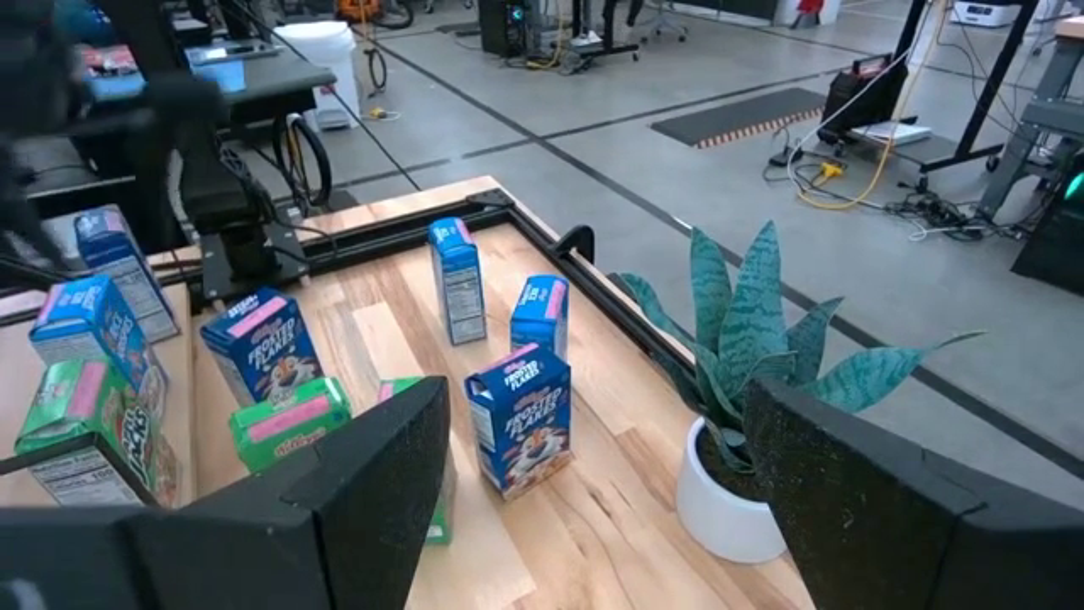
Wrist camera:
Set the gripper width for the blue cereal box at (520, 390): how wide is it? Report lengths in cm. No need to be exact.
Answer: 8 cm
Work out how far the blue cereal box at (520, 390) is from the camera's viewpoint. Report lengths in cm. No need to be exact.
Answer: 41 cm
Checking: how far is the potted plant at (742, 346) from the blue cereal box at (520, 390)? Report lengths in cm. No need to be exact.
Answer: 17 cm
